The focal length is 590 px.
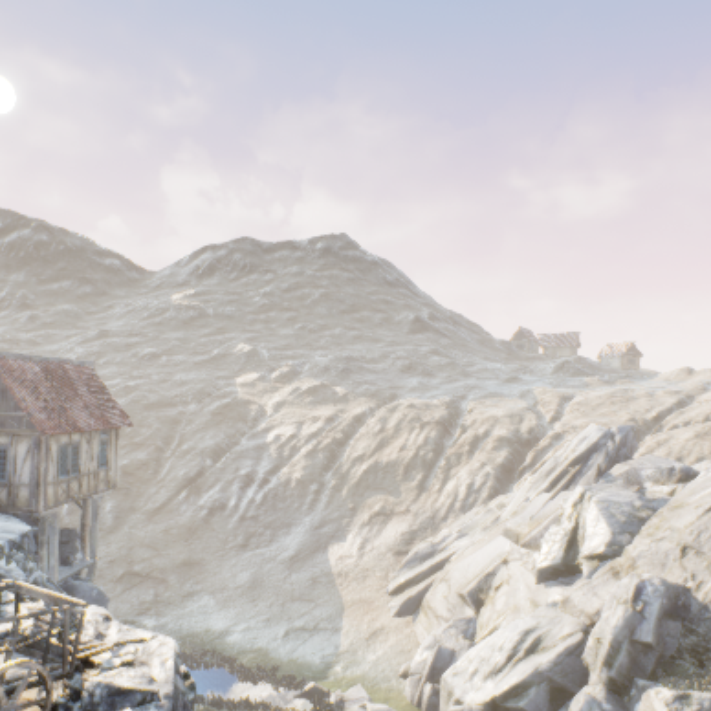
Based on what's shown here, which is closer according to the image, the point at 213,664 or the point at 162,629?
the point at 213,664

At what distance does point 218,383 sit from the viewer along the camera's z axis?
239 feet

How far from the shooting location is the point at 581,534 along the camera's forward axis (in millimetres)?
27318

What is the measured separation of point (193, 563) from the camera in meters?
40.7

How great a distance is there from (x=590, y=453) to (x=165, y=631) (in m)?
26.7

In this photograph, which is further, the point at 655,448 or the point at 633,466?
the point at 655,448

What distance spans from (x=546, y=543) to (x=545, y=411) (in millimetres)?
32961

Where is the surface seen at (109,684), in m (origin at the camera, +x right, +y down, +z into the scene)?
(-3.45, 4.63, 7.77)

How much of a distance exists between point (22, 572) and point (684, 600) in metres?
21.0

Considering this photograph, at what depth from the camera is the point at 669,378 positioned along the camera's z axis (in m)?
72.1

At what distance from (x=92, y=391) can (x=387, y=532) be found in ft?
81.0

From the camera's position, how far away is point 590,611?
77.0ft

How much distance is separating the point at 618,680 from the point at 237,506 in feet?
107

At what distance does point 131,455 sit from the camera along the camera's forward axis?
175ft

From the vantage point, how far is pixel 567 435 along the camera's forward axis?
5121 cm

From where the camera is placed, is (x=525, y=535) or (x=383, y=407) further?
(x=383, y=407)

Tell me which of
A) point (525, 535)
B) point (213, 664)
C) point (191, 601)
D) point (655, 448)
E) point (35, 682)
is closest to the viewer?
point (35, 682)

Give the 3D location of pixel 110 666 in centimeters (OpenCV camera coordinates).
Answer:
(-383, 488, 868)

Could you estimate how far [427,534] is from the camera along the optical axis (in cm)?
4221

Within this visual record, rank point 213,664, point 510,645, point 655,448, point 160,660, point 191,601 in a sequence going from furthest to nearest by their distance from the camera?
point 655,448 > point 191,601 > point 213,664 > point 510,645 > point 160,660

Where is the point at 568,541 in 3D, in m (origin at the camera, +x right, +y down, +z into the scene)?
(9.79, 8.76, 27.58)

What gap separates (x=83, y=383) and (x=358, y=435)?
33.8m

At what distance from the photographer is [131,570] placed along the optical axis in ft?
127
